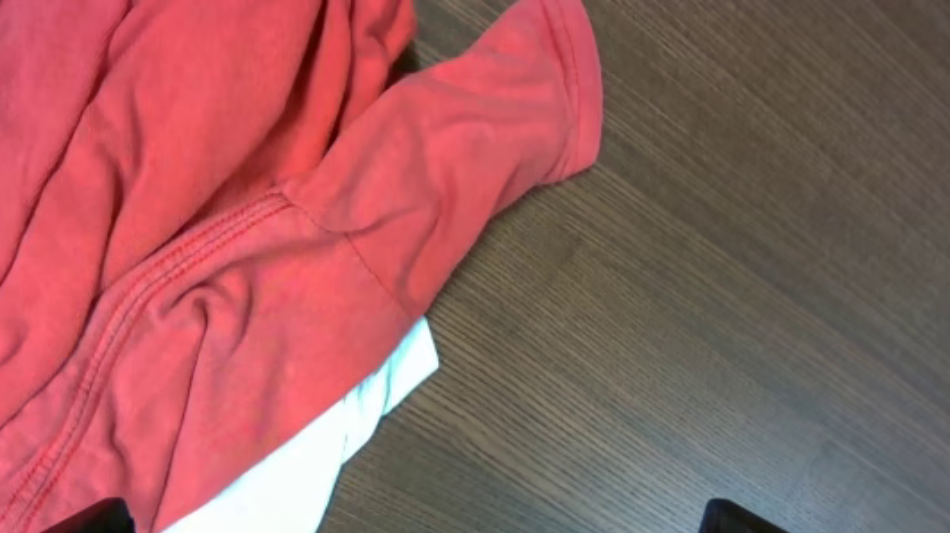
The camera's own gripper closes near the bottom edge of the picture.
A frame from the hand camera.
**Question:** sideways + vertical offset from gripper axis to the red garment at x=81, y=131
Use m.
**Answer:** left: 0.100 m, then up: 0.048 m

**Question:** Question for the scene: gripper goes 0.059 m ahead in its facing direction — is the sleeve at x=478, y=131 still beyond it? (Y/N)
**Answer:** Y

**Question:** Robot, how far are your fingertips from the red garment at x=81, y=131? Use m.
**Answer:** 0.154 m

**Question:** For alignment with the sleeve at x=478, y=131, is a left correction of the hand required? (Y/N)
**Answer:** N

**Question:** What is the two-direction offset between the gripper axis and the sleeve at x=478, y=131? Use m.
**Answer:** right: 0.021 m, then up: 0.043 m

